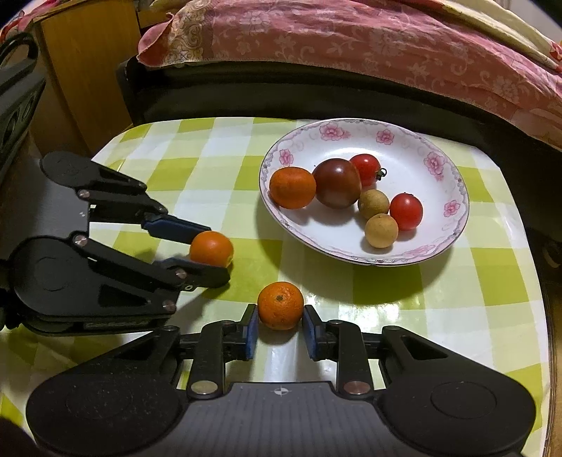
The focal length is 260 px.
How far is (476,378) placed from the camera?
0.047 m

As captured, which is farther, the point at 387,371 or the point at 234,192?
the point at 234,192

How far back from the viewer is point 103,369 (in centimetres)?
5.2

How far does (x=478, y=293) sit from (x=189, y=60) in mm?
436

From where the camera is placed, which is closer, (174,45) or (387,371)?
(387,371)

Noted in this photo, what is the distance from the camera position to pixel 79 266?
0.093m

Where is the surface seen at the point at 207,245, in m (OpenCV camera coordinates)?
(-0.054, -0.002, 0.177)

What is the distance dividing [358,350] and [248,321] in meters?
0.060

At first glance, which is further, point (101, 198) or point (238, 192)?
point (238, 192)

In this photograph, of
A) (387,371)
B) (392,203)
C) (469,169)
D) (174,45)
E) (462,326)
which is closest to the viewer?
(387,371)

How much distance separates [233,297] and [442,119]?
12.25 inches

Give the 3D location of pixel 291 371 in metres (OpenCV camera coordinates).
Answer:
(0.005, 0.078, 0.152)

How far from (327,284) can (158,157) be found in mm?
261

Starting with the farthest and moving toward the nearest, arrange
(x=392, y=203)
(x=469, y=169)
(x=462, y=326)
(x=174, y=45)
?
(x=174, y=45) > (x=469, y=169) > (x=392, y=203) > (x=462, y=326)

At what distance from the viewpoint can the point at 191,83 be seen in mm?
313

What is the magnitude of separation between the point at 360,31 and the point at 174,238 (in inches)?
11.66

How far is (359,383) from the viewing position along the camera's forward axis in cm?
5.6

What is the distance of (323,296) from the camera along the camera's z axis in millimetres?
181

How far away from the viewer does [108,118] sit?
601 mm

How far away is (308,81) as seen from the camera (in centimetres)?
27.6

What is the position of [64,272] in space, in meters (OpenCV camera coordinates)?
(-0.098, 0.011, 0.085)

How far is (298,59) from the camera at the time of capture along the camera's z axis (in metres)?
0.258

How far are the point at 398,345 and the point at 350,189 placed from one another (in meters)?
0.140
